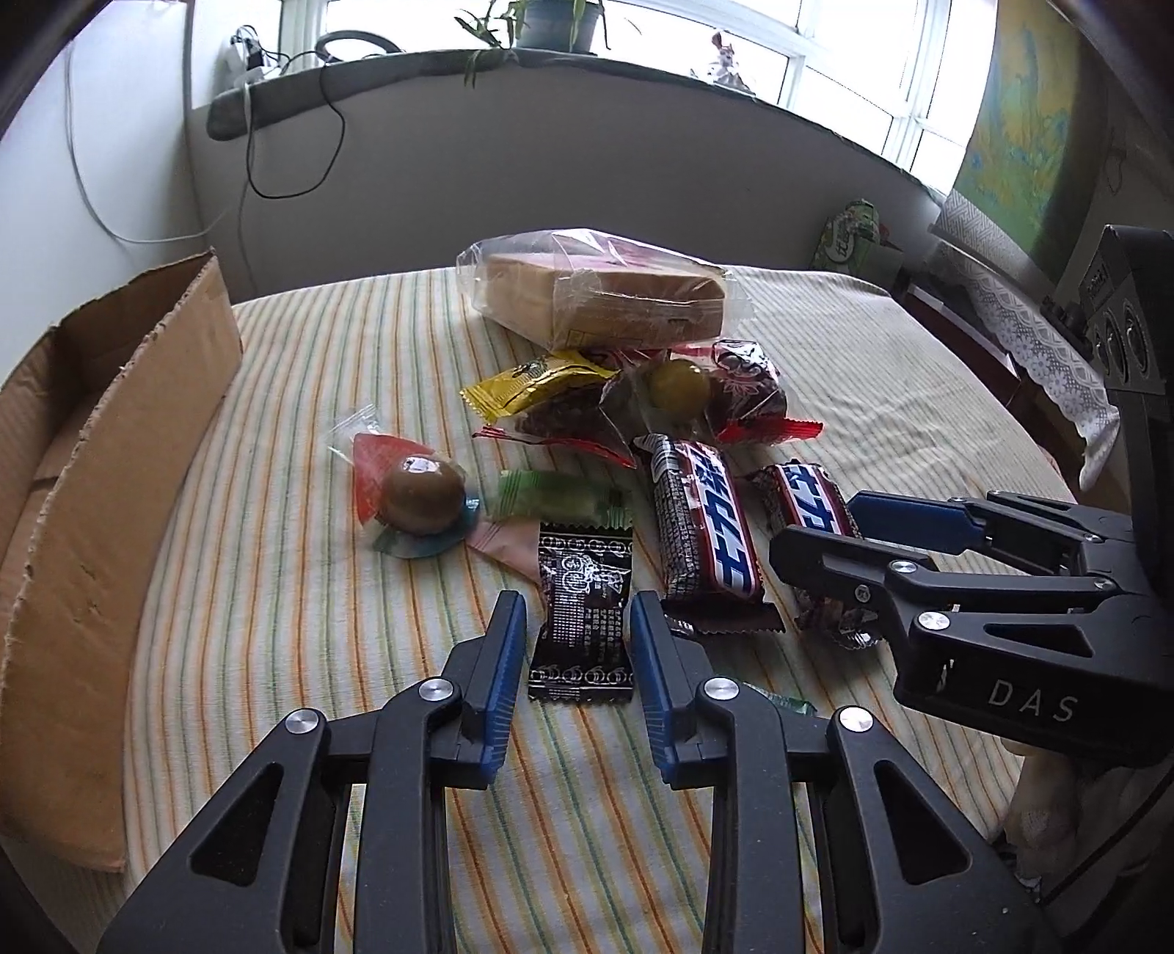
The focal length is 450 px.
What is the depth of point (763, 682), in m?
0.120
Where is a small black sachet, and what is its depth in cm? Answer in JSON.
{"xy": [582, 609], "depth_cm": 12.0}
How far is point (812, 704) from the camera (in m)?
0.114
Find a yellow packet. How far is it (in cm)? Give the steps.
Position in the image: (535, 382)
Endpoints: (471, 409), (593, 362)
Span in the image = sqrt((593 - 471)**2 + (409 - 362)**2) = 131 px
Actual span ~ 4.4 cm
Depth = focal length * actual span / span in the image = 450 * 4.4 / 131 = 15.1 cm
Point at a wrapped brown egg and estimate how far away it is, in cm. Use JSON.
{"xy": [424, 494], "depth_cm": 13.5}
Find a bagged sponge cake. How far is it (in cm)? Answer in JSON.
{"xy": [599, 296], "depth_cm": 14.9}
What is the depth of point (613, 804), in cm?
9.4
